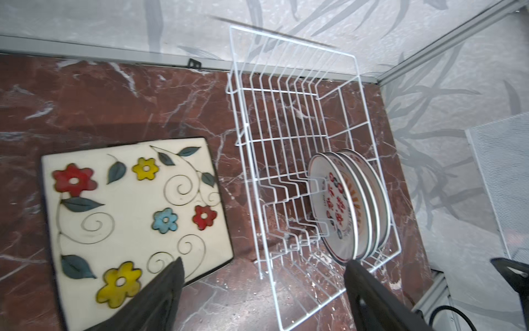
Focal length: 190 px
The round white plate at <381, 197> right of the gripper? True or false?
True.
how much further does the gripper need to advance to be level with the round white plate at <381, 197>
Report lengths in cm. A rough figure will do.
It's 19cm.
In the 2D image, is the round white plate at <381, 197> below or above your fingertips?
In the 2D image, the round white plate at <381, 197> is above the fingertips.
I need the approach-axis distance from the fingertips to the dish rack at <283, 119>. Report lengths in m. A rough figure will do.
The dish rack at <283, 119>: 0.41m.
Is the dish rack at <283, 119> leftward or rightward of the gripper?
For the dish rack at <283, 119>, it's right.
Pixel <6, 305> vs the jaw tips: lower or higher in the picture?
In the picture, pixel <6, 305> appears lower than the jaw tips.
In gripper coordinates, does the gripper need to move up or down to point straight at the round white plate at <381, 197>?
It's down.
